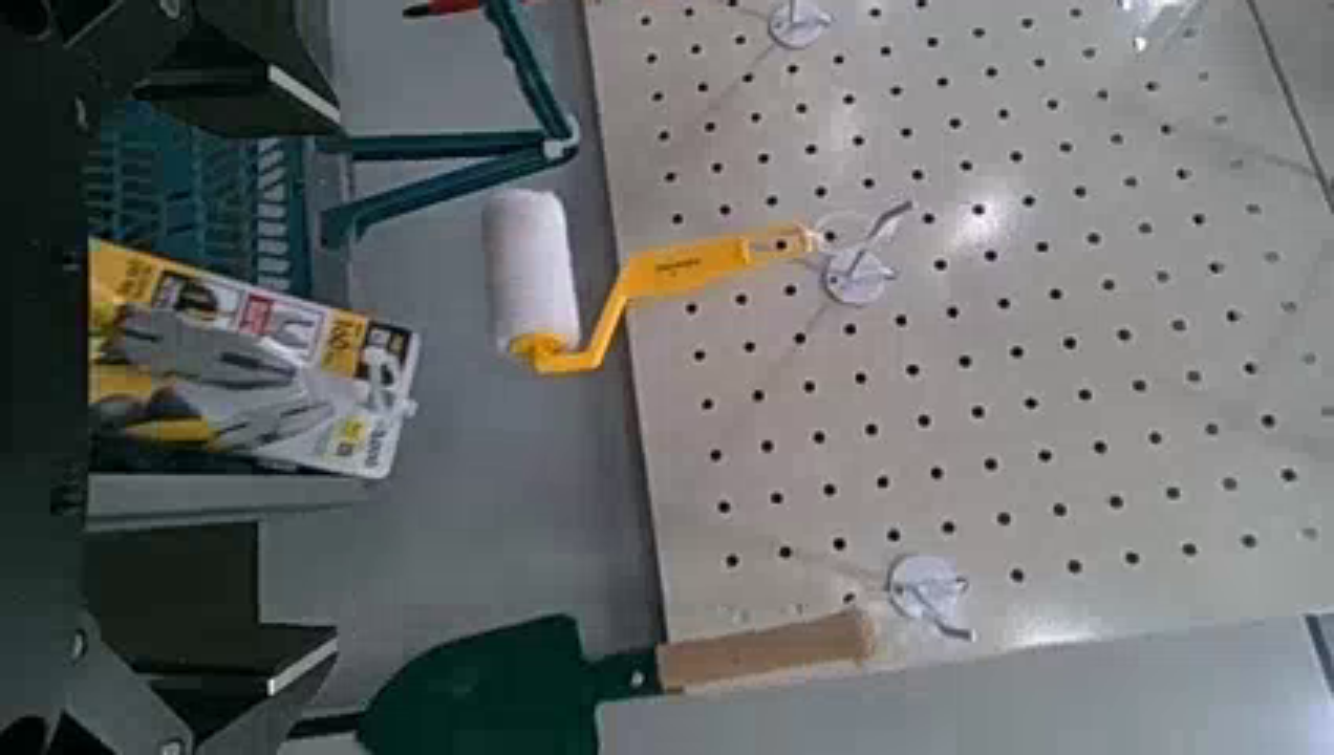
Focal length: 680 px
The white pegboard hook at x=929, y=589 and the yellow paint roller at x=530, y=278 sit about 25.7 centimetres from each other.
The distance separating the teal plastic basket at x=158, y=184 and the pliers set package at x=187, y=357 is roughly 12.2 centimetres.
